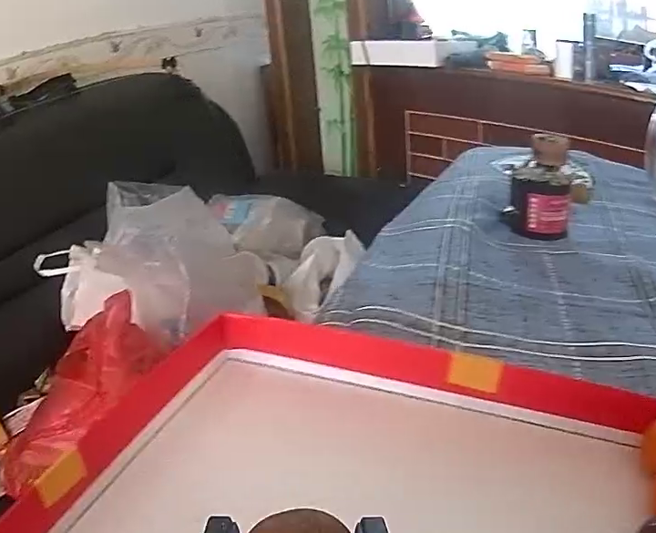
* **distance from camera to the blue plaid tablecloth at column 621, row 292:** 38 cm.
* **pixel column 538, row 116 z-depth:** 109 cm.
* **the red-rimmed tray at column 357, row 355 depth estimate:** 28 cm.
